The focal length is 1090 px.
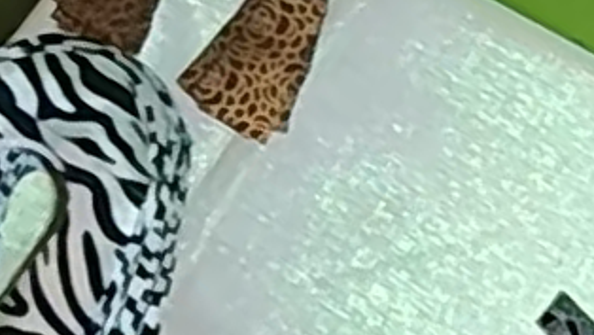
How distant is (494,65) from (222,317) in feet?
0.79

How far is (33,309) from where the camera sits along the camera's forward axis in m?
0.60

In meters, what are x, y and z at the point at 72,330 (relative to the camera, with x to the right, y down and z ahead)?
(-0.123, 0.089, 0.599)

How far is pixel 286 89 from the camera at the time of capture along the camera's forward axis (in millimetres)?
688

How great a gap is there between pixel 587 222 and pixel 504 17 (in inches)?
5.71

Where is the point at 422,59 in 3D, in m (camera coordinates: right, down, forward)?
(0.081, -0.070, 0.709)

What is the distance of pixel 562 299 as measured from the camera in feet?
2.19

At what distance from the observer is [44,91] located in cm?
60.4

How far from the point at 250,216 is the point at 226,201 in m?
0.02

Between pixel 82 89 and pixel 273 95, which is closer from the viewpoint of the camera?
pixel 82 89

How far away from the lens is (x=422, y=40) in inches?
28.06

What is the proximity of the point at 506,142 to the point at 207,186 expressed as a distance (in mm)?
190

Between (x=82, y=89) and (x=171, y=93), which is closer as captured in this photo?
(x=82, y=89)

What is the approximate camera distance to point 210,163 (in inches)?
26.74

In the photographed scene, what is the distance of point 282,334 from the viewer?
64.6 centimetres

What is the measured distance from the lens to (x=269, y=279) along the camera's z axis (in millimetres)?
656

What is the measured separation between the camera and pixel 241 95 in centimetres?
68.1

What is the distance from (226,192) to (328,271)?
0.260 ft

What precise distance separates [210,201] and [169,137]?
0.06 m

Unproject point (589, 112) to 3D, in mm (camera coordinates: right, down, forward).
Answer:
(185, -35, 703)
